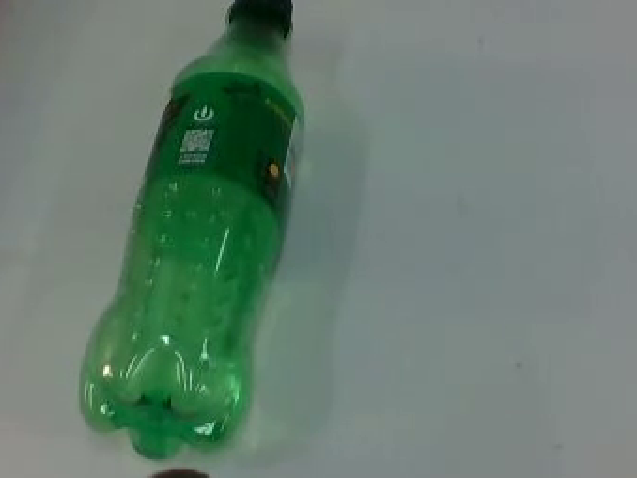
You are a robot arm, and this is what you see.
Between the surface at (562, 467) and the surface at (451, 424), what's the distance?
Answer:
about 1.7 inches
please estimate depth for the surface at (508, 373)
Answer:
about 18.2 inches
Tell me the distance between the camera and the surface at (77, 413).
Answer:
about 17.5 inches
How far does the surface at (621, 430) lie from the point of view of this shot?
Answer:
about 17.6 inches
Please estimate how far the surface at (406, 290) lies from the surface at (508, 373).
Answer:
about 2.2 inches
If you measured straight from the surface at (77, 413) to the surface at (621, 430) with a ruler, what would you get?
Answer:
about 8.3 inches
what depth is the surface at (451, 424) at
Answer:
about 17.6 inches
